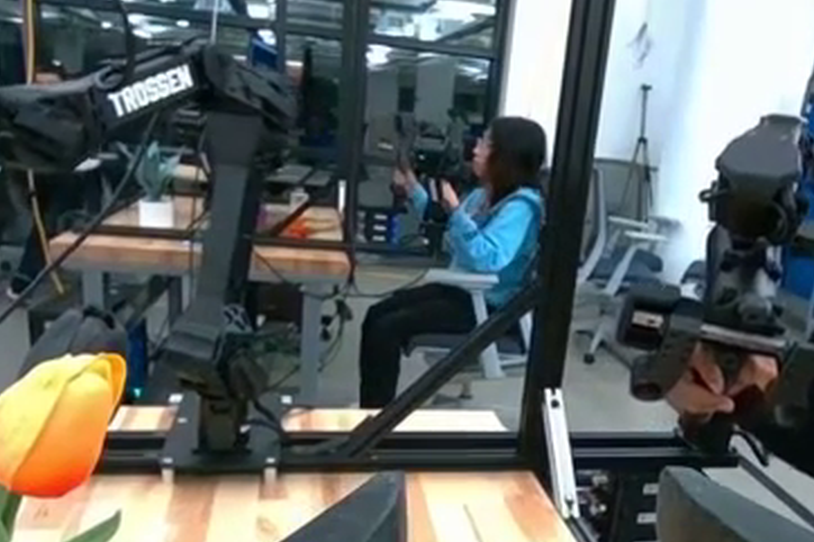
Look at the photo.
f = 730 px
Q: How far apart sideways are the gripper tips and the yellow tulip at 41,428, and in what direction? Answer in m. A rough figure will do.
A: 0.13 meters to the left
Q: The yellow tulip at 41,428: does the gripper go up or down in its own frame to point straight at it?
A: Down
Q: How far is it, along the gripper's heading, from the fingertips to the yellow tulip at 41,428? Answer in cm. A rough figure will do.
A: Approximately 9 centimeters
